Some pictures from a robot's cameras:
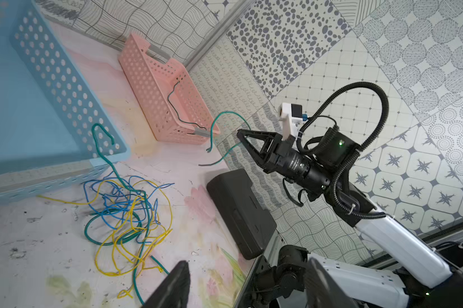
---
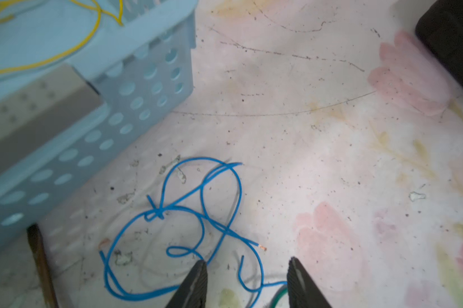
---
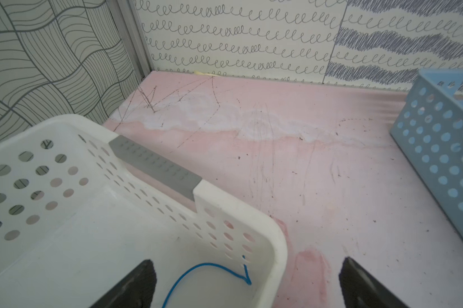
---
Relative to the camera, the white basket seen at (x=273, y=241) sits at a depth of 104 millimeters.
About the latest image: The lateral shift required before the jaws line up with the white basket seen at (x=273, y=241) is 14 millimeters right.
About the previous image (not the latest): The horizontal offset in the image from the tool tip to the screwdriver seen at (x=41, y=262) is 128 millimeters left.
